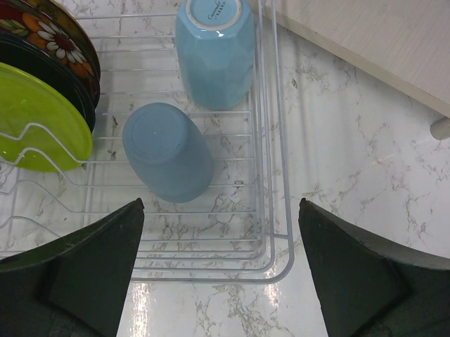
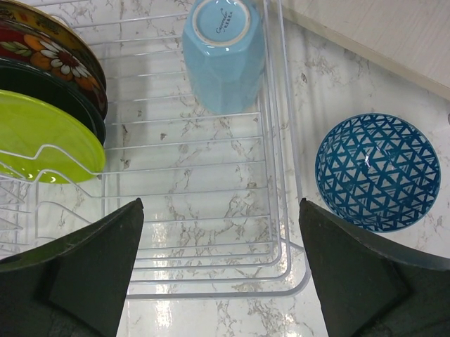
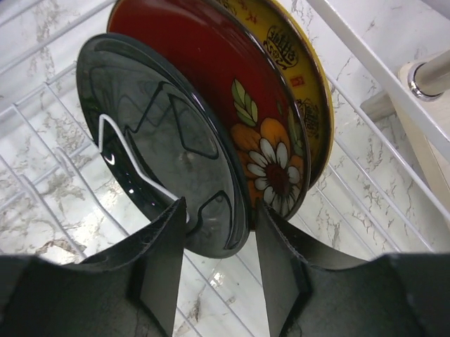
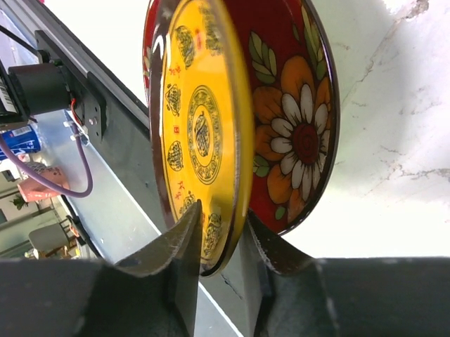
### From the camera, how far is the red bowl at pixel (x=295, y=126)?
11.6 centimetres.

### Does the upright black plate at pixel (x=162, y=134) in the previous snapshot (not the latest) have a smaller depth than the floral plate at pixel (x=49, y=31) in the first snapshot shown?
Yes.

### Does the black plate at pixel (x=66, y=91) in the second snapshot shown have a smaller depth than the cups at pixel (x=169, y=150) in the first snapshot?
No.

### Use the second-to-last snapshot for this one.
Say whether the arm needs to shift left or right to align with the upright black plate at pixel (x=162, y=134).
Left.

